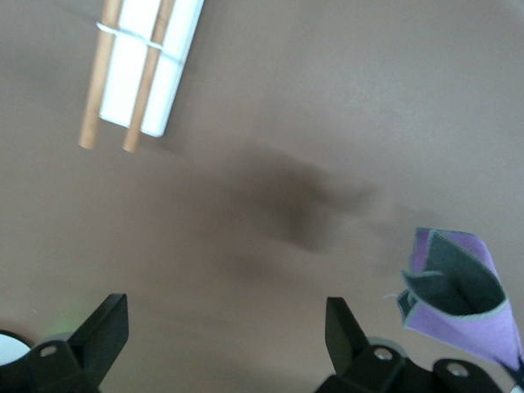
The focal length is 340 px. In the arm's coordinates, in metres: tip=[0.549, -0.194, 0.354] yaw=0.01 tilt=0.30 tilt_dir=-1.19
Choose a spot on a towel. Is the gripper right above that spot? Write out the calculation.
Towel: at (459, 293)
Where the gripper would land: (214, 143)
Offset right in the picture ≈ 0.244 m
Offset up in the picture ≈ -0.112 m
Picture right, in the arm's axes = (cos(yaw), sin(yaw)) = (cos(0.01), sin(0.01)) = (1.000, 0.010)
Picture up, in the arm's axes = (-sin(yaw), cos(yaw)) = (-0.010, 1.000)
Move = offset right × picture right + offset up × picture up = 0.244 × (1.000, 0.010) + (-0.112) × (-0.010, 1.000) = (0.245, -0.110) m
Goal = tip + move = (0.549, -0.194) + (0.245, -0.110) = (0.794, -0.304) m
Distance to move = √(0.245² + (-0.110)²) = 0.269 m
Lined up (within 0.02 m)? 0.269 ≥ 0.02, so no
